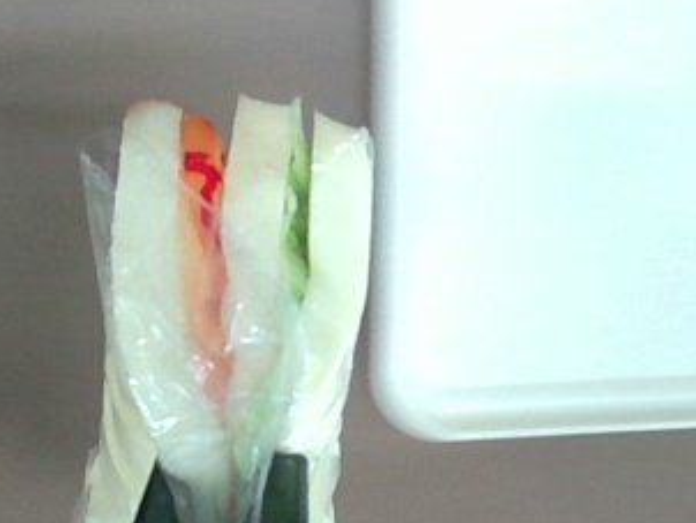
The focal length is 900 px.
further back: point (390, 256) or point (176, 254) - Point (390, 256)
further back: the sandwich seen at (227, 305) or point (489, 213) - Point (489, 213)
camera range to point (556, 26) - 35cm
distance camera to point (690, 88) - 36cm
estimated depth of point (402, 114) - 35cm
point (54, 249) z distance from camera - 35cm
est. distance point (390, 256) to point (176, 254) - 22cm
